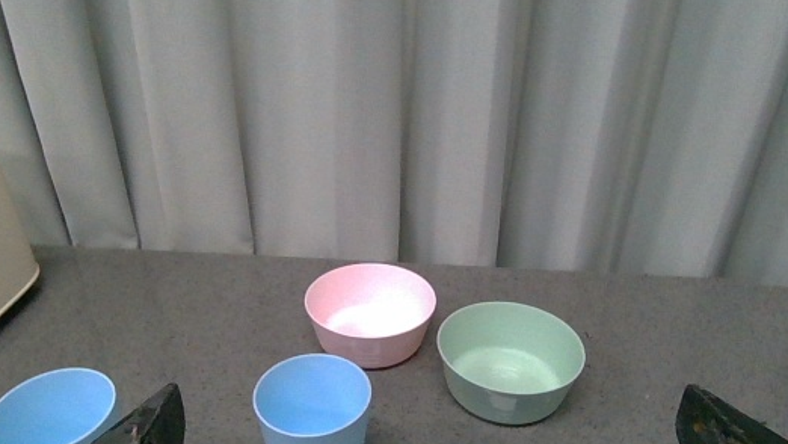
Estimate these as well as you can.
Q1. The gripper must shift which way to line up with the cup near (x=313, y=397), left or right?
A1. left

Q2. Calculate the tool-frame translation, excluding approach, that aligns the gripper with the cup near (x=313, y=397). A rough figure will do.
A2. 2 inches left; 9 inches down

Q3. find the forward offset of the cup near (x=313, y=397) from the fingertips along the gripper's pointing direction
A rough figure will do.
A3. about 10 inches

